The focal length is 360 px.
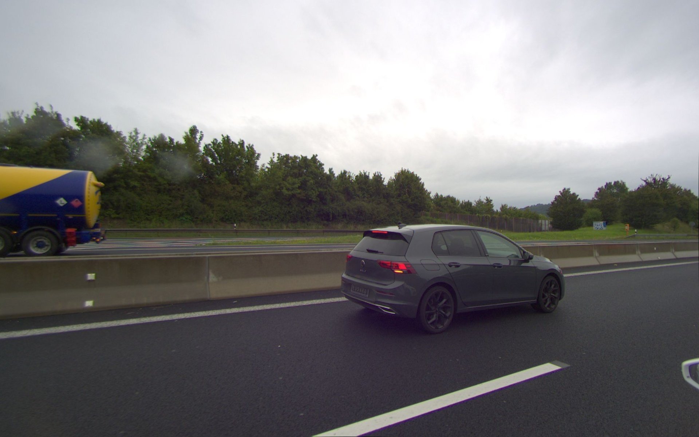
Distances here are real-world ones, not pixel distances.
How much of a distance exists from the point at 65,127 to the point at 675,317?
46.4m

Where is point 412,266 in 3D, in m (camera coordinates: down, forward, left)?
(0.58, 4.74, -0.80)

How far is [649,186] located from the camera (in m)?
61.0

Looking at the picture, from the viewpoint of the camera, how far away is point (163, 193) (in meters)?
39.9

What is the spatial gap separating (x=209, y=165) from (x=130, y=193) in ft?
106

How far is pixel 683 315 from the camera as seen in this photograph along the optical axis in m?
6.07

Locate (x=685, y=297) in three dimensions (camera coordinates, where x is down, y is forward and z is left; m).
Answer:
(1.54, 7.48, -6.96)

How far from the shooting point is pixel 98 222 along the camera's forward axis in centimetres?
1458

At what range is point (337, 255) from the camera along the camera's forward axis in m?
4.59

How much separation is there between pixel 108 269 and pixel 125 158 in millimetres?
38591

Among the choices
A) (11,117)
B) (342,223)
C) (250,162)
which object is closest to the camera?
(11,117)

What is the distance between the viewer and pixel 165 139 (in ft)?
134

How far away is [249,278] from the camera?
280 inches

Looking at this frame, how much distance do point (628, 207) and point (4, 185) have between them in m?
77.9

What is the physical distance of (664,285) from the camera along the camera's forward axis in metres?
8.94

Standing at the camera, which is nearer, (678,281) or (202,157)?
(678,281)

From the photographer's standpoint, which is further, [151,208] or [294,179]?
[294,179]

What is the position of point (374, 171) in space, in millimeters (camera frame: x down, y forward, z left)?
(-8684, 65610, -4133)

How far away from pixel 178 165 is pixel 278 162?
15.3 metres

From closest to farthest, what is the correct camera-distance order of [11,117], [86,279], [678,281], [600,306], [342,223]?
[86,279], [600,306], [678,281], [11,117], [342,223]

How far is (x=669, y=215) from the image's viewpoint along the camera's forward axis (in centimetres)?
7102

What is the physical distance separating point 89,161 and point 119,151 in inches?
187
